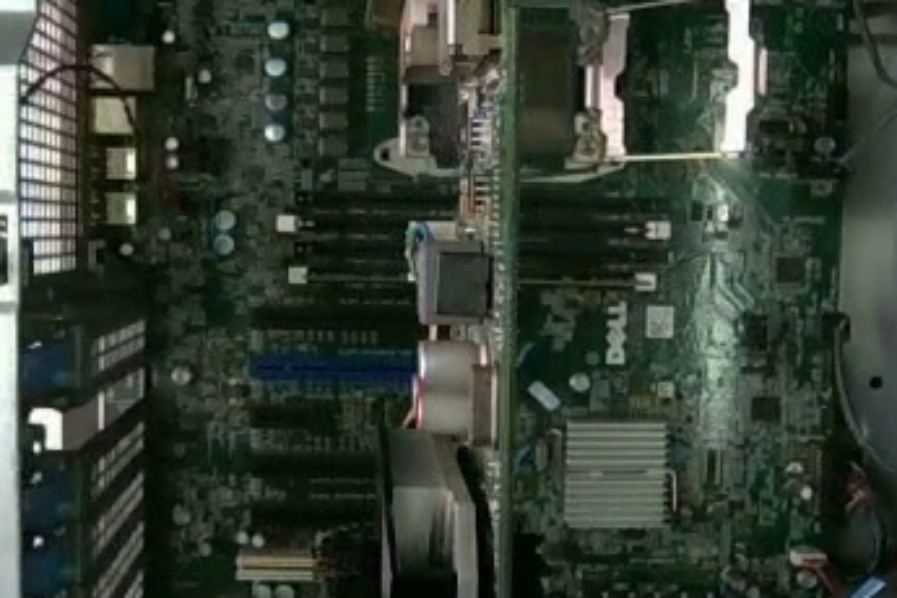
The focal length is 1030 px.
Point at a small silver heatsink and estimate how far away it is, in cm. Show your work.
Position in the image: (614, 471)
Opposite edges: (616, 422), (616, 529)
Size in the image = 529 − 422 = 107 px
Physical size ≈ 4.5 cm
Depth = focal length × physical size ÷ size in the image = 1030 × 4.5 ÷ 107 = 43.3 cm
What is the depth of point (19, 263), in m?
0.274
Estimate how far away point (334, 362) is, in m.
0.422
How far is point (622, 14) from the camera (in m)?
0.405
